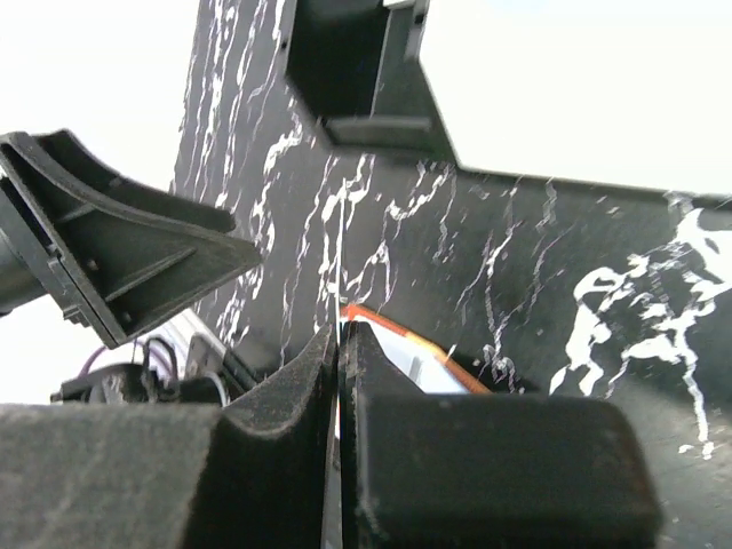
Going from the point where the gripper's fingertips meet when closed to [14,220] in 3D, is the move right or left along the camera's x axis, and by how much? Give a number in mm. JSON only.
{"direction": "left", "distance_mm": 148}

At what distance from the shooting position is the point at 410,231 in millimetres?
306

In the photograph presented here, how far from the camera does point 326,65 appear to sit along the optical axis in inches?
11.61

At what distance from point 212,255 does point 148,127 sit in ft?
1.51

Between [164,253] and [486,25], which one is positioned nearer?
[486,25]

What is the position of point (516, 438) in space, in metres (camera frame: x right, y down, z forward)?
(0.011, 0.012, 0.032)

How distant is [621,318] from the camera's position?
211 mm

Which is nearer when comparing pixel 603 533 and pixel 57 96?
pixel 603 533

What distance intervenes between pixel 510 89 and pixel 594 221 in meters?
0.08

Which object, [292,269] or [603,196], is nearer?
[603,196]

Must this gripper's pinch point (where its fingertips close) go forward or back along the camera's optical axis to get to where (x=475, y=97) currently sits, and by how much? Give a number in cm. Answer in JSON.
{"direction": "forward", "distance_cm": 5.7}

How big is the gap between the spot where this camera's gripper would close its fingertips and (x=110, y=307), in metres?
0.12

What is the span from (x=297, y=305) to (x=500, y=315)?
0.642ft

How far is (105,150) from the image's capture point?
57.5 centimetres

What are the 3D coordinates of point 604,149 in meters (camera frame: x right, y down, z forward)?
(0.096, -0.052, 0.181)

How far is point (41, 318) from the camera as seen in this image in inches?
24.24

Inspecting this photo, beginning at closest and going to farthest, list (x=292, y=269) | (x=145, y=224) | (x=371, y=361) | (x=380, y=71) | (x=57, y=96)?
(x=371, y=361) < (x=145, y=224) < (x=380, y=71) < (x=292, y=269) < (x=57, y=96)

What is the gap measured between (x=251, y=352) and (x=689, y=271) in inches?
14.74

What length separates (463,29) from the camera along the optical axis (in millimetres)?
193

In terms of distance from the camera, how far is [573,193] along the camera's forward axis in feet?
0.75

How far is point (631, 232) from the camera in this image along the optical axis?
0.21 metres

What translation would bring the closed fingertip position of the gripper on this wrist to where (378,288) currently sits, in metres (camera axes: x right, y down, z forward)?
(0.016, -0.010, 0.177)

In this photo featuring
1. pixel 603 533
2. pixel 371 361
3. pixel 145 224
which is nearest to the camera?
pixel 603 533

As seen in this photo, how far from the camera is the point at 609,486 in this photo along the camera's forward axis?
0.100 ft

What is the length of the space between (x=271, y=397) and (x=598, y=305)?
7.43 inches

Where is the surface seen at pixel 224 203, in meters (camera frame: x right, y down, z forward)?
(-0.159, -0.085, 0.501)

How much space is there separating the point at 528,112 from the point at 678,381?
0.13 m
